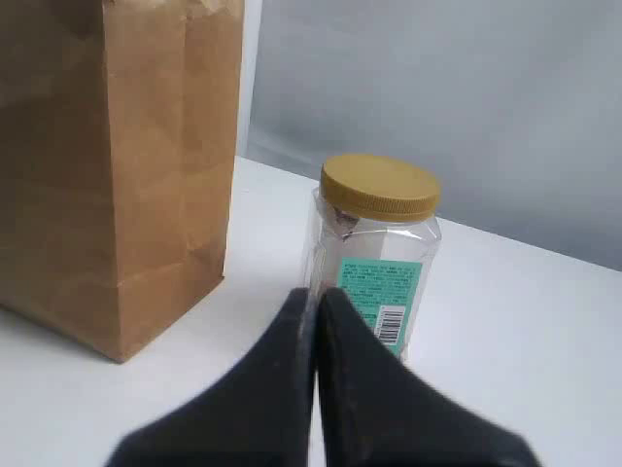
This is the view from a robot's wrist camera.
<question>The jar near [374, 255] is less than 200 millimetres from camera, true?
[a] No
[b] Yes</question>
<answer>[a] No</answer>
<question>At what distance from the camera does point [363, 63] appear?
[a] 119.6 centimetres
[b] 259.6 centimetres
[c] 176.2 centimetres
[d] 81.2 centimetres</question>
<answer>[d] 81.2 centimetres</answer>
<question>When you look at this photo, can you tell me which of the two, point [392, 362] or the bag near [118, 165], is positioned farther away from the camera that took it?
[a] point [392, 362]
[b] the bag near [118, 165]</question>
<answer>[b] the bag near [118, 165]</answer>
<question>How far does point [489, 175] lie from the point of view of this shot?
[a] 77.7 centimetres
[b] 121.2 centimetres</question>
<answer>[a] 77.7 centimetres</answer>
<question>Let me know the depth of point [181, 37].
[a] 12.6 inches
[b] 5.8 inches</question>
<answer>[a] 12.6 inches</answer>
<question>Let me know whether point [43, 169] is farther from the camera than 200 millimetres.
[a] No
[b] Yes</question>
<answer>[b] Yes</answer>
